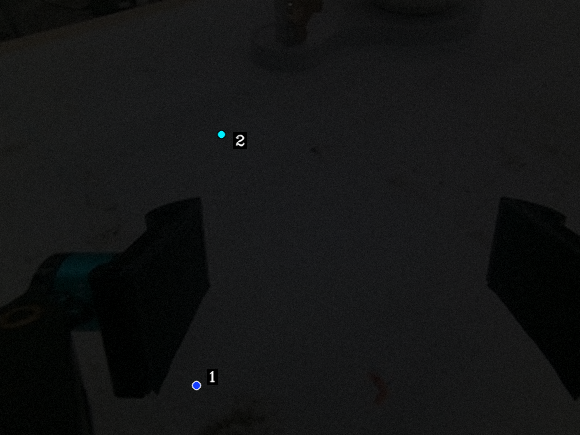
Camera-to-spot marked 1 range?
144 millimetres

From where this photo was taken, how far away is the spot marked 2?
245 millimetres

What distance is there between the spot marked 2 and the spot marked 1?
150 millimetres

